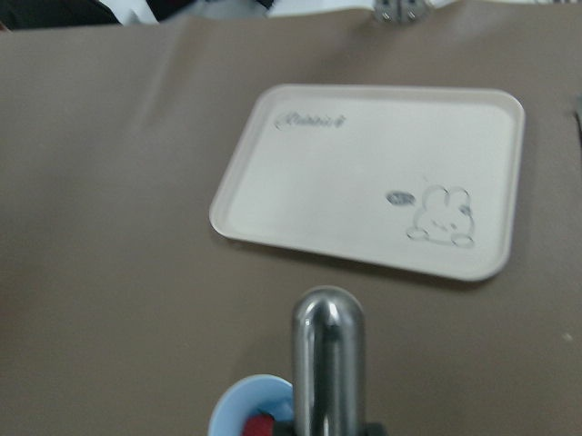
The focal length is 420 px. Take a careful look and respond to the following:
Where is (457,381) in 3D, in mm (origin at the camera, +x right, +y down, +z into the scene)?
(136, 136, 344)

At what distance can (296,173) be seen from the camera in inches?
19.19

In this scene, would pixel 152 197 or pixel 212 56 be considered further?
pixel 212 56

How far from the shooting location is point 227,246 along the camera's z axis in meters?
0.47

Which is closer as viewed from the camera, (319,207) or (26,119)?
(319,207)

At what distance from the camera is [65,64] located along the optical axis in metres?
0.74

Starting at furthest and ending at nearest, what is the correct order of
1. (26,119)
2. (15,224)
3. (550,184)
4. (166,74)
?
(26,119)
(166,74)
(15,224)
(550,184)

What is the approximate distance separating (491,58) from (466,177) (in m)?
0.17

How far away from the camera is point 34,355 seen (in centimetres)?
47.2

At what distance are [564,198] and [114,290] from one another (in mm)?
477

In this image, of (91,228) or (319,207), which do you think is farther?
(91,228)

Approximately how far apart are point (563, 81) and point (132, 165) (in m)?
0.53

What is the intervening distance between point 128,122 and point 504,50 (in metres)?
0.51

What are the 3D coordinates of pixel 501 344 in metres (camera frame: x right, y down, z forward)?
(0.173, 0.106, 0.348)

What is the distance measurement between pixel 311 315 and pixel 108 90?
664mm

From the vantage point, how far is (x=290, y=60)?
0.58m

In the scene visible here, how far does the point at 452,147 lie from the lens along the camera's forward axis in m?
0.45

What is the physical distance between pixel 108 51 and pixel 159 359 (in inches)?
21.86

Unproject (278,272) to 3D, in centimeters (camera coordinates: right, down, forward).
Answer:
(-1.4, 5.8, 43.5)

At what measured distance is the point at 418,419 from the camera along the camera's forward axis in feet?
1.11

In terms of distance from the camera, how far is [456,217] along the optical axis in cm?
40.8

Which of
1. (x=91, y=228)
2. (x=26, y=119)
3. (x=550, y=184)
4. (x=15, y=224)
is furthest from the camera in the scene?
(x=26, y=119)

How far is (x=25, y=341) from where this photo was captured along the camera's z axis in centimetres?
48.4
